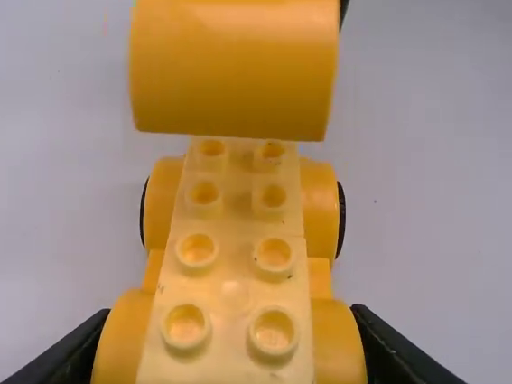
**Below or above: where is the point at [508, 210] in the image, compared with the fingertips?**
above

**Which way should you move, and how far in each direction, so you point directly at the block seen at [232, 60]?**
left by 0.000 meters / up by 0.068 meters

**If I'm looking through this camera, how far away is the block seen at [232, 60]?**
roughly 0.055 meters

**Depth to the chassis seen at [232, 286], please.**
roughly 0.075 meters

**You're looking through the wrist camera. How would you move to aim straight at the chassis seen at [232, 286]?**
left by 0.000 meters / up by 0.023 meters

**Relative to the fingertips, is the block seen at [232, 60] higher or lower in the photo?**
higher

